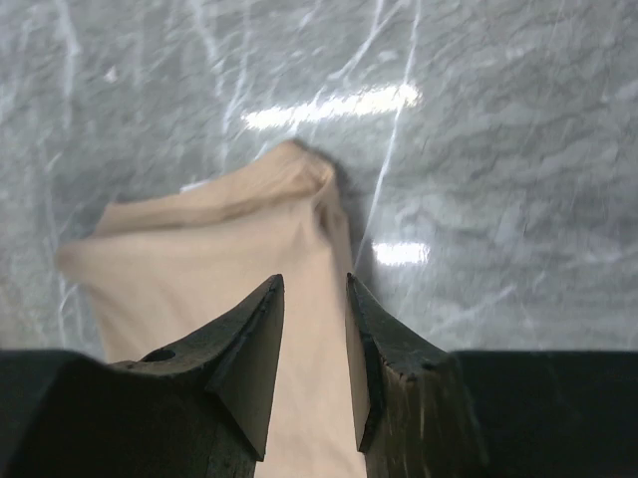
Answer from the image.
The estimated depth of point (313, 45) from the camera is 21 centimeters.
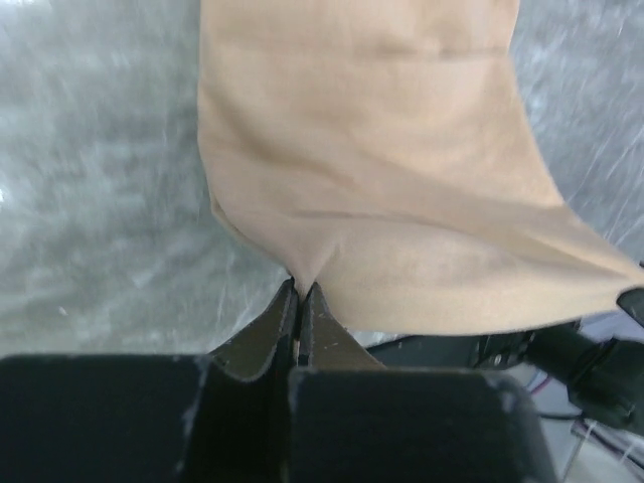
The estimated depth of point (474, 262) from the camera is 21 centimeters.
